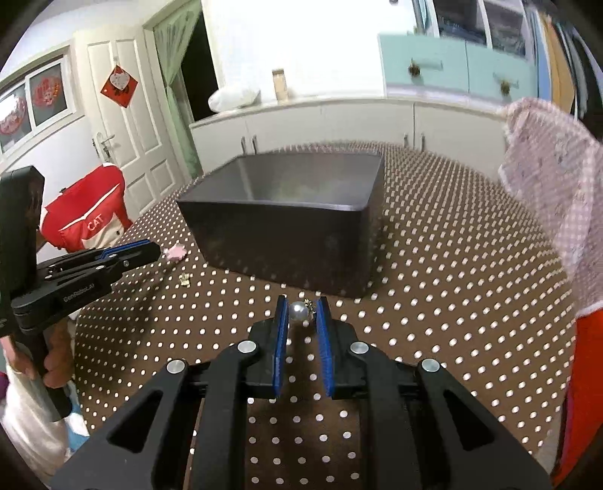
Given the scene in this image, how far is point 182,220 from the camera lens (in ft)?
0.91

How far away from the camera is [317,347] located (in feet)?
0.41

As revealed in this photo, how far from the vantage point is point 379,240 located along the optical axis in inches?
7.46

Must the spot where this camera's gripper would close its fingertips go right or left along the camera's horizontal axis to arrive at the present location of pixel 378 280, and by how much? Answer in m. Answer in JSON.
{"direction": "right", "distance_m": 0.054}

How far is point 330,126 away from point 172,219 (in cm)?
79.8

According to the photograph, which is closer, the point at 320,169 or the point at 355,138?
the point at 320,169

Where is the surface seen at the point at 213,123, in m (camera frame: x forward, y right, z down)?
(1.039, -0.457, -0.640)

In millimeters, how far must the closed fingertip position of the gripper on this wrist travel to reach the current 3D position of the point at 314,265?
29

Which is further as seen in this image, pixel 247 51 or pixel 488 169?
pixel 247 51

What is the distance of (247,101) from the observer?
1.23 m

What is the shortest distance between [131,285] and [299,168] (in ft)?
0.67

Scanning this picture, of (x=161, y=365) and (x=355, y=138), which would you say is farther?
(x=355, y=138)

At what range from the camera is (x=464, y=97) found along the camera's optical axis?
0.63m

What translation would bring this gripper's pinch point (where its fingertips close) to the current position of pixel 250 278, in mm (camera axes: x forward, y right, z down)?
(50, -41, -11)

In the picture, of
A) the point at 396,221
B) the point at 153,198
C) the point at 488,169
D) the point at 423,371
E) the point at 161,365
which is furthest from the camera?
the point at 153,198

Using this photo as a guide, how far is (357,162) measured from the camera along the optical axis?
0.589ft

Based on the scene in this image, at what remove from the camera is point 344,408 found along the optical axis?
96 millimetres

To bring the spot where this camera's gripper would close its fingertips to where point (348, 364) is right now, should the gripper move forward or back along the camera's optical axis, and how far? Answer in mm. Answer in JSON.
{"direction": "back", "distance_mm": 57}

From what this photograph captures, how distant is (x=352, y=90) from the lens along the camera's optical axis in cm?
110.7

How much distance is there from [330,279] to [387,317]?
0.04m

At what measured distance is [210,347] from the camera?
13.3 centimetres

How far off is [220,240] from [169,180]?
2.21 m

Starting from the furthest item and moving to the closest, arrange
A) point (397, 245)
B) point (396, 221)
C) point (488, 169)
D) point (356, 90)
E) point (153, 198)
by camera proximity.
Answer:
point (153, 198)
point (356, 90)
point (488, 169)
point (396, 221)
point (397, 245)

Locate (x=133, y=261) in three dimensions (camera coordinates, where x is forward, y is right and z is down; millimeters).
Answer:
(156, -137, 12)

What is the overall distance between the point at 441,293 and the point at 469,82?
39.67 inches

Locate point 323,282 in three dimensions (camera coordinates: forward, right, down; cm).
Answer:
(14.9, 1.5, 2.4)

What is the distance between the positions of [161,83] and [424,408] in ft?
8.46
